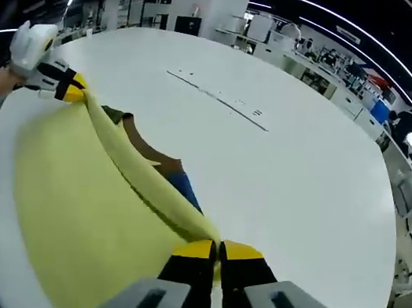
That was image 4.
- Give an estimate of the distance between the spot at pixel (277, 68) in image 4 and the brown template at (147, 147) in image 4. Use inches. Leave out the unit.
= 30.8
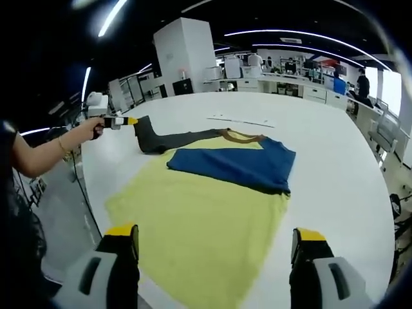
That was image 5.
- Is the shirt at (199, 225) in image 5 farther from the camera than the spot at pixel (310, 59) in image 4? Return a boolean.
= False
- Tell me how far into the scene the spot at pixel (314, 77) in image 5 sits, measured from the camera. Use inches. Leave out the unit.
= 129.8
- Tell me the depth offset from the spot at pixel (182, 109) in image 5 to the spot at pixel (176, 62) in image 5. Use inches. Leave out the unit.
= 58.7
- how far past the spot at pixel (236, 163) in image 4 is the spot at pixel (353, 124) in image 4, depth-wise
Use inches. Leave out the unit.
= 11.7
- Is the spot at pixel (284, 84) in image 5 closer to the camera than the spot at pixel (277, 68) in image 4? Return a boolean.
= False
